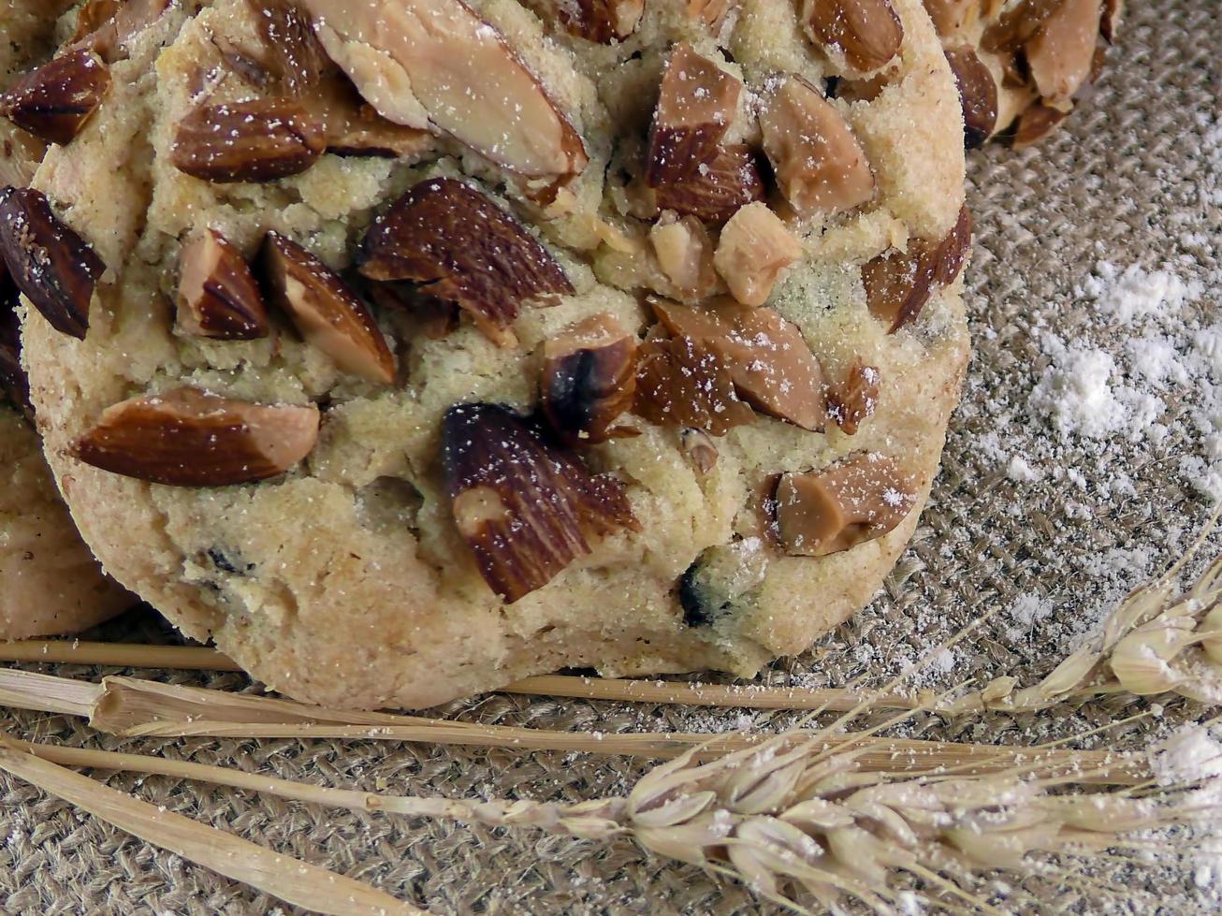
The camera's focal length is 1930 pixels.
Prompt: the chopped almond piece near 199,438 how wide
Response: 0.7 centimetres.

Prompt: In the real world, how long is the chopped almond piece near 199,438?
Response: 1.8 centimetres.

